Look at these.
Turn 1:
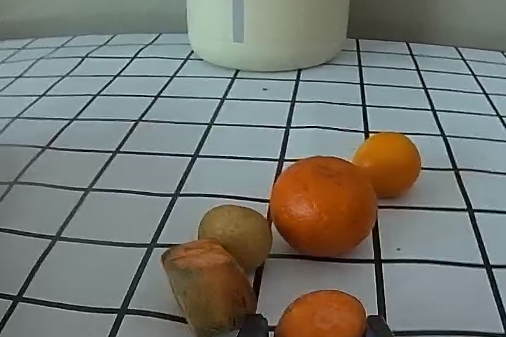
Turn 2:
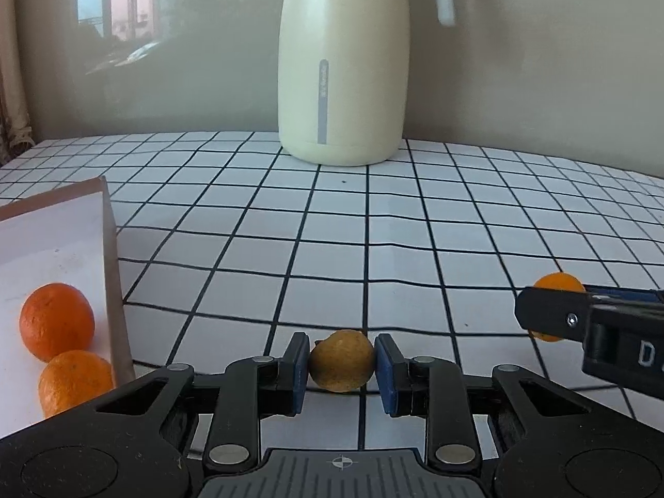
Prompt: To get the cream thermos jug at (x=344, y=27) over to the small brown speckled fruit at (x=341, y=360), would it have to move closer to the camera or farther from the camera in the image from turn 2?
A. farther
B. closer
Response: B.

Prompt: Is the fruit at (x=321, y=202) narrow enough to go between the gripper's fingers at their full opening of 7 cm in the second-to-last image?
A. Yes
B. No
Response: A.

